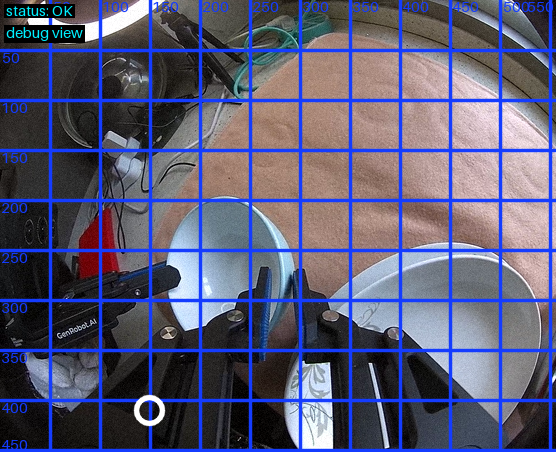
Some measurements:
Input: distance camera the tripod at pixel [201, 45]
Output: 24.1 cm
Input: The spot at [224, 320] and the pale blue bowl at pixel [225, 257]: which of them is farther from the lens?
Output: the pale blue bowl at pixel [225, 257]
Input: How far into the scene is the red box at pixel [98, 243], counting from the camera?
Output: 35.7 cm
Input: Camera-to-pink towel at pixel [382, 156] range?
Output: 16.4 cm
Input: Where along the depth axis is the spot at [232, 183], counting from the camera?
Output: 22.4 cm
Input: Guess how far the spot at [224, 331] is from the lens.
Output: 6.8 cm
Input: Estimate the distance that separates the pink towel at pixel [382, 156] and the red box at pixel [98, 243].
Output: 54.7 cm
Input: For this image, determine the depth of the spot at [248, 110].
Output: 23.9 cm
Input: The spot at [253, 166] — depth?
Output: 21.9 cm
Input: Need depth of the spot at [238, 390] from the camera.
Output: 16.6 cm
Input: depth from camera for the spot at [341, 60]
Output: 21.2 cm
